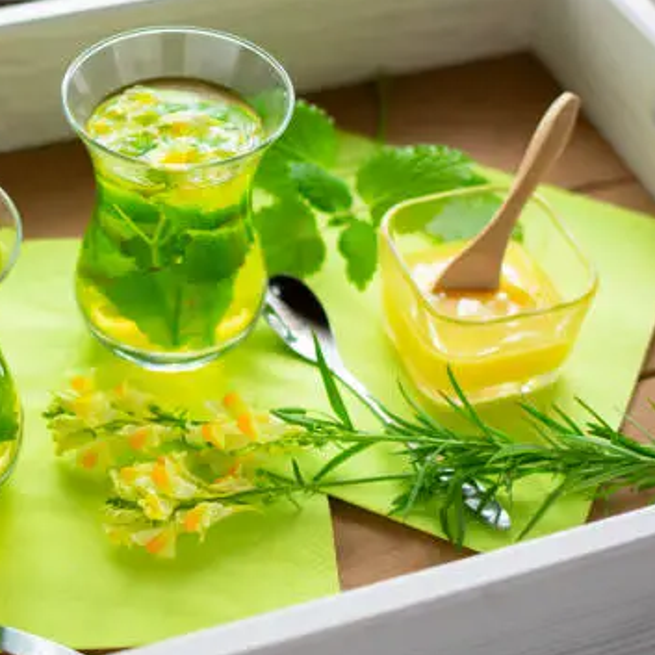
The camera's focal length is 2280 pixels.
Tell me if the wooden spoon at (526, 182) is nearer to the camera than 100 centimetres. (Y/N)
Y.
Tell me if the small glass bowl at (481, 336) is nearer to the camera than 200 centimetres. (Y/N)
Y.
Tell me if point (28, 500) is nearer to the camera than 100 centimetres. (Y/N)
Y.
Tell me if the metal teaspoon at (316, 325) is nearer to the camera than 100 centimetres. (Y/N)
Y.
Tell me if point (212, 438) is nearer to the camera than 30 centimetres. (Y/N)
N.
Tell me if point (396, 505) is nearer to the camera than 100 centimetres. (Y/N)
Y.
